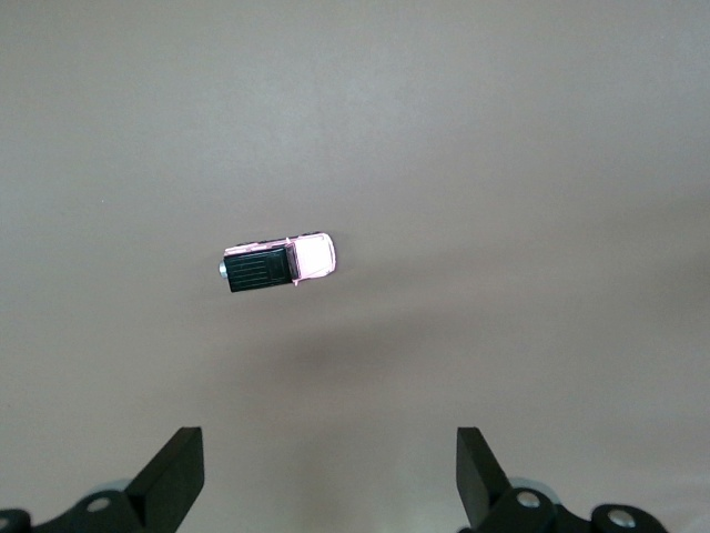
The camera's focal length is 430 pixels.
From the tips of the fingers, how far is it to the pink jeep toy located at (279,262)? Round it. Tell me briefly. Roughly 33 cm.
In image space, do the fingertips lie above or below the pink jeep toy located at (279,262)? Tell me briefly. The fingertips appear below the pink jeep toy located at (279,262) in the picture.
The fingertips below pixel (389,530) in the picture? No.
